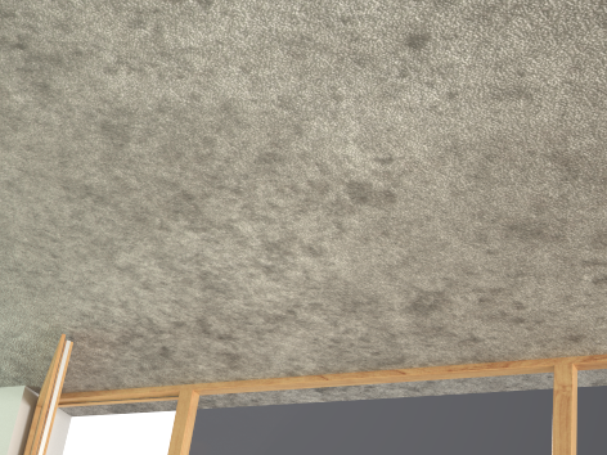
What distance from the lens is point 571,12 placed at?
315 cm

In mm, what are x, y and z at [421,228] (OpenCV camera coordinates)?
(420, 3, 4178)

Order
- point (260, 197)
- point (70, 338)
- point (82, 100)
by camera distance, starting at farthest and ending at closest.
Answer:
point (70, 338), point (260, 197), point (82, 100)

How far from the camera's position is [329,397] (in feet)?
17.6

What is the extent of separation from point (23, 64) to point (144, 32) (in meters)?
0.47

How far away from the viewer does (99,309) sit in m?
5.11

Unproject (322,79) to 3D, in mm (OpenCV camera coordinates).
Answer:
(54, -452, 3512)

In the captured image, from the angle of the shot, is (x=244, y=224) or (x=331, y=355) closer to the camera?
(x=244, y=224)

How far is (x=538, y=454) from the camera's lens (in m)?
4.76

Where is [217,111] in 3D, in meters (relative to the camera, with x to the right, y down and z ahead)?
(-0.28, -0.38, 3.71)

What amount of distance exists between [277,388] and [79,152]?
1941mm

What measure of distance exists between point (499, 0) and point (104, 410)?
3.85m

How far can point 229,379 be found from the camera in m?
5.61

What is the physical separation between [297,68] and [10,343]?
109 inches

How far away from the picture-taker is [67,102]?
377 cm

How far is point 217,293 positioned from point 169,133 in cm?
115

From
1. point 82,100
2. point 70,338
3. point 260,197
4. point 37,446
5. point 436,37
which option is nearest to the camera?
point 436,37

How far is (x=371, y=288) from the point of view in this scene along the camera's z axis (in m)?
4.62

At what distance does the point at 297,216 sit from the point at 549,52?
124cm

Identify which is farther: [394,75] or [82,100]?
[82,100]

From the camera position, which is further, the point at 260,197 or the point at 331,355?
the point at 331,355

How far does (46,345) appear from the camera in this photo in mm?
5554

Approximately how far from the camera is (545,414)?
15.9ft
